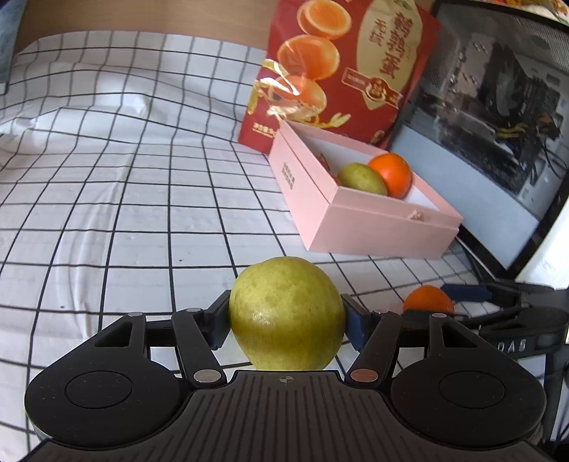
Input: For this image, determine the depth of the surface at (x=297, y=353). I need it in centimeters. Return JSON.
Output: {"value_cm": 10.3}
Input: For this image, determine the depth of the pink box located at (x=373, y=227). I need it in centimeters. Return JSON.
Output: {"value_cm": 23.7}
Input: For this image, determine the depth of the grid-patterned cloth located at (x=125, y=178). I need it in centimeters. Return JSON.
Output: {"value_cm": 24.0}
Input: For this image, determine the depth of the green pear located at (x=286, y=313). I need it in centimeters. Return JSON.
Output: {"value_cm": 10.3}
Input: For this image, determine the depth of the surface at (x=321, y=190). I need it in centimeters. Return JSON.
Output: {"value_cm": 22.5}
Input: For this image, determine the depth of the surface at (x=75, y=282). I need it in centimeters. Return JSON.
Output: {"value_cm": 13.3}
